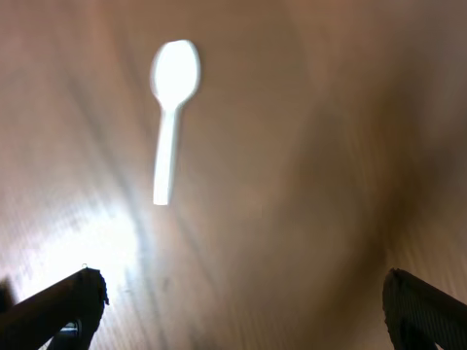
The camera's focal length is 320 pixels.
The arm's lateral step to align the jaws with the spoon is 2.7 in left.
In the gripper's forward direction, the gap from the tips to the spoon measures 11.2 in.
